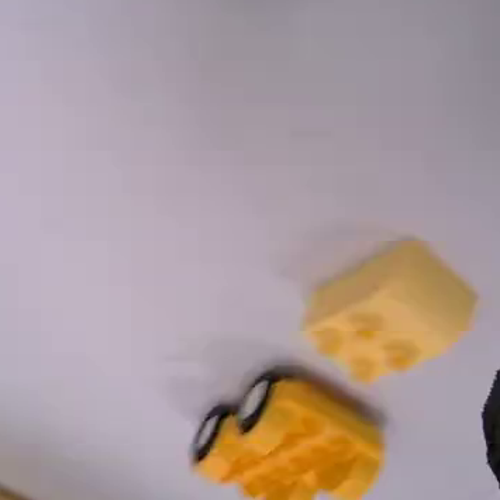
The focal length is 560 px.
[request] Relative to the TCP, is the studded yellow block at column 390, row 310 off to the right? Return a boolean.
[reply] true
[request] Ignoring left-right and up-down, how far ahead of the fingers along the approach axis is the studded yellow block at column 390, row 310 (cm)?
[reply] It's 6.1 cm.
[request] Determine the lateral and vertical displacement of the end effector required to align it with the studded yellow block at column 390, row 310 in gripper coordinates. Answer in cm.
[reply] You'd move 4.8 cm to the right and 2.6 cm down.
